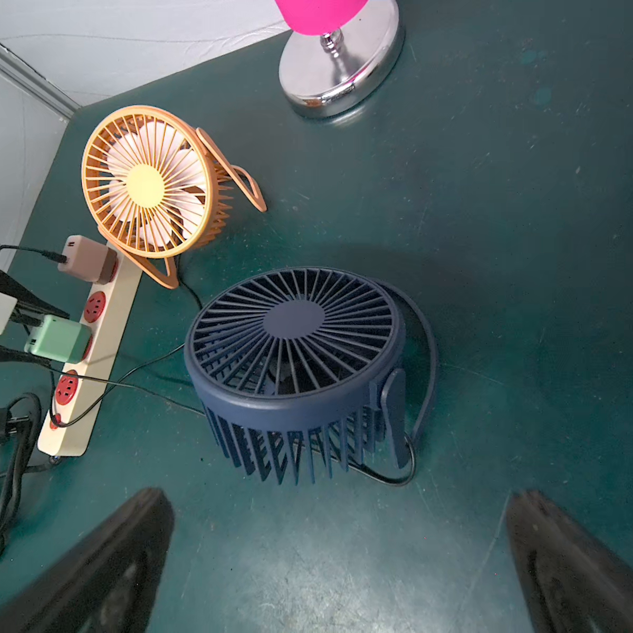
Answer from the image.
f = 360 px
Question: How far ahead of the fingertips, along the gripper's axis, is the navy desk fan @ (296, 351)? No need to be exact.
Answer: The approach-axis offset between the TCP and the navy desk fan @ (296, 351) is 4 in.

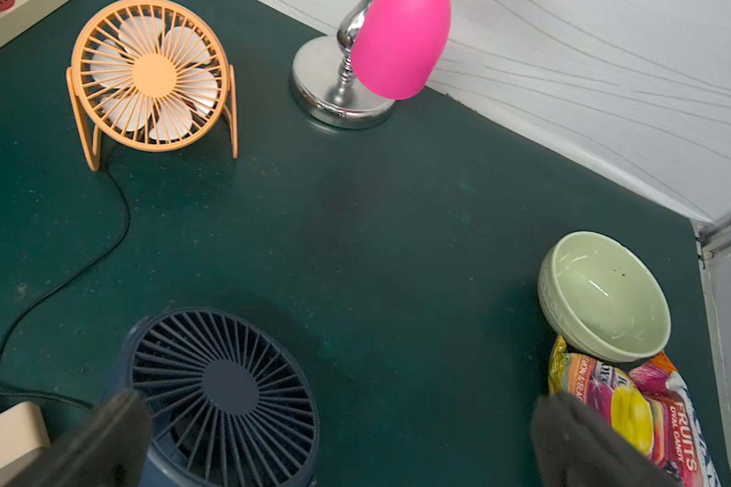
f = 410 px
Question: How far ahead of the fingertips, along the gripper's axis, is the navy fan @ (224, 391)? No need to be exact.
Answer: The approach-axis offset between the TCP and the navy fan @ (224, 391) is 4 in.

